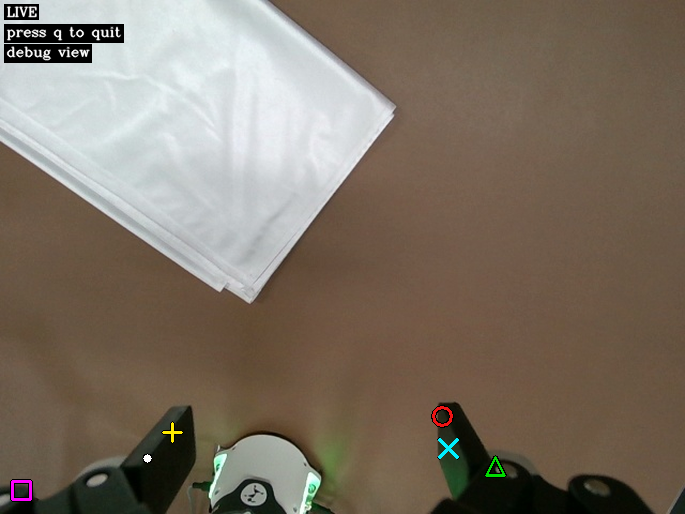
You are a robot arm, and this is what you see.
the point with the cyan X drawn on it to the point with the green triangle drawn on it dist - 1.1 in
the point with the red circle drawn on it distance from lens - 5.5 in
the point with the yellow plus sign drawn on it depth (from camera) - 5.2 in
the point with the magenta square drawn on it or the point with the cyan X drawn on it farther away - The point with the cyan X drawn on it
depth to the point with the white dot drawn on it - 4.5 in
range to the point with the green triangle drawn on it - 4.2 in
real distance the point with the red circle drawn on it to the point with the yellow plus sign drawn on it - 3.5 in
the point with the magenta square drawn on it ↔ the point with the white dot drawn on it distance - 1.1 in
